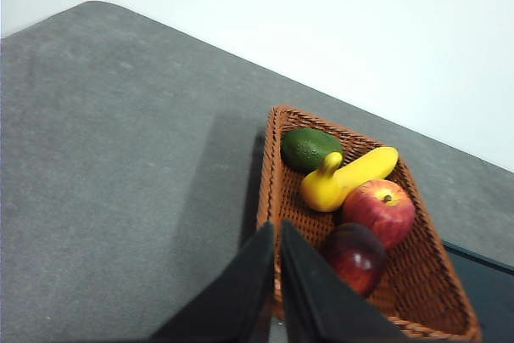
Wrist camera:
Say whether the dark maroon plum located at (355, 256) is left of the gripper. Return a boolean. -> false
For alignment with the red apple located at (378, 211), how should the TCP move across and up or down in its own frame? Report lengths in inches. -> right by 4 in; down by 5 in
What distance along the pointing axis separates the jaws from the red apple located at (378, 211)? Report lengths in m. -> 0.22 m
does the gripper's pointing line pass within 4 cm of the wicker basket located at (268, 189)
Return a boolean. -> false
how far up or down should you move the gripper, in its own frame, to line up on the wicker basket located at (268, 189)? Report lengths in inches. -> down by 4 in
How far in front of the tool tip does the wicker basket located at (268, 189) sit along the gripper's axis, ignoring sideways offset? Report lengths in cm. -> 20 cm
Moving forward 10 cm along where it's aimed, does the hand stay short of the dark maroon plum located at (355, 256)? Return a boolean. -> true
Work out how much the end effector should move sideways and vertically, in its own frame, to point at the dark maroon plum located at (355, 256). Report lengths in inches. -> right by 2 in; down by 5 in
